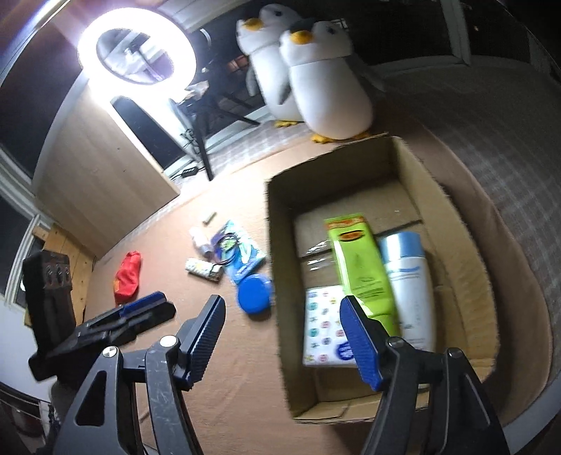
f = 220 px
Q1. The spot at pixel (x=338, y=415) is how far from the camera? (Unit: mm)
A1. ~120 mm

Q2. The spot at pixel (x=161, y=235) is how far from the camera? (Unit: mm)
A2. ~458 mm

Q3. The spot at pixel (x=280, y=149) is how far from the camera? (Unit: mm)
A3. ~395 mm

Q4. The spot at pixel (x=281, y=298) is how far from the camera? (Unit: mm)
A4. ~192 mm

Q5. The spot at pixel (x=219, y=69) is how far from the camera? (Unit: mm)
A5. ~413 mm

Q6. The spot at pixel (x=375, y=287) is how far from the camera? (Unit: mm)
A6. ~168 mm

